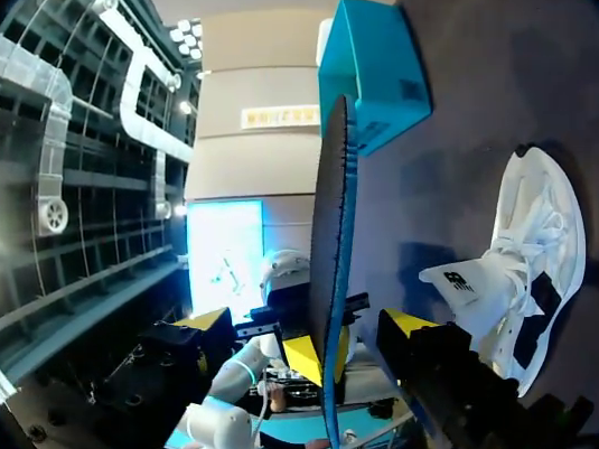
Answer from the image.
Q1. Depth reading at the spot at pixel [296, 309] in m? Roughly is fine. Leave out the unit.
A1. 0.22

Q2. Tell me which of the spot at pixel [458, 127] and the spot at pixel [411, 244] sits nearer to the lens.
A2. spot at pixel [458, 127]

Q3. Please report the distance between the lens and the spot at pixel [176, 53]. Measure in m. Roughly is fine. Leave out the unit.
A3. 4.48

Q4. depth from camera for the spot at pixel [253, 200]
Measure in m. Roughly is fine. Leave out the unit.
A4. 1.85

Q5. The spot at pixel [247, 186] — depth in m? Roughly is fine. Leave out the unit.
A5. 1.94

